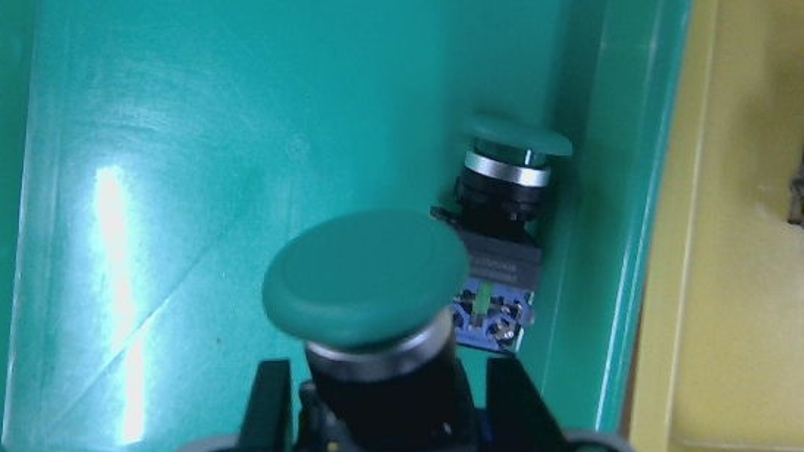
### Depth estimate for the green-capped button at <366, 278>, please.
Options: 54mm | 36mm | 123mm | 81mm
123mm

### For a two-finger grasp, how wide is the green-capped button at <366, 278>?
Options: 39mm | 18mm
39mm

